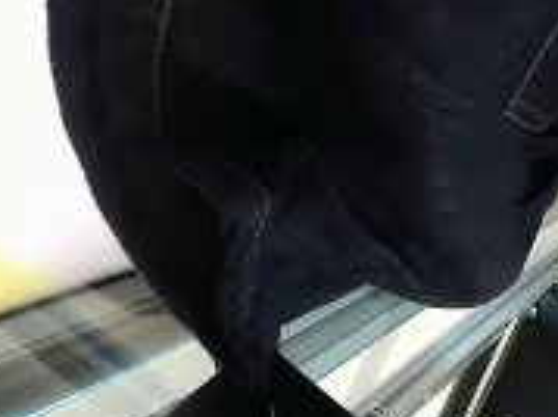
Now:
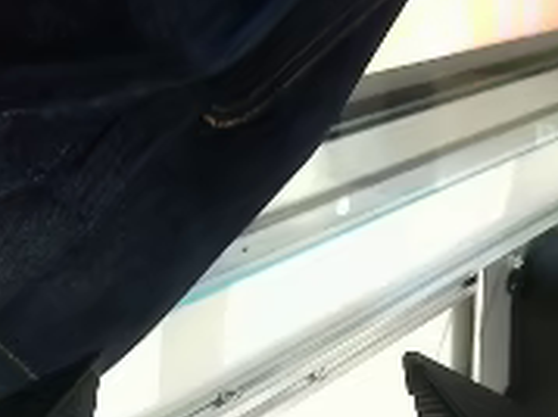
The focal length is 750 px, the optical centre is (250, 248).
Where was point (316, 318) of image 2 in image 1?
[428, 351]
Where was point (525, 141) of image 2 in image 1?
out of view
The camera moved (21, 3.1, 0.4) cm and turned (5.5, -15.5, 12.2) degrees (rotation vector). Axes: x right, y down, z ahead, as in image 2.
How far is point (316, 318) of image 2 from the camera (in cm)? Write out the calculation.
In image 1: (428, 351)
Lens distortion: small
Corrected for the turn = (428, 351) rotated by (-5.5, 15.5, -12.2) degrees = (697, 373)
Disparity in x = 697 - 316 = 381 px
Pixels from centre = 697 - 250 = 447 px
Depth = (focal length * move right - pixels from centre * move ahead) / disparity = (750 * 21 - 447 * 0.4) / 381 = (15750 - 178.8) / 381 = 15571.2 / 381 = 40.9 cm
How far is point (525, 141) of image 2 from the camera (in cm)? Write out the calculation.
In image 1: out of view, so can't triangulate
Estimated depth: about 52.0 cm
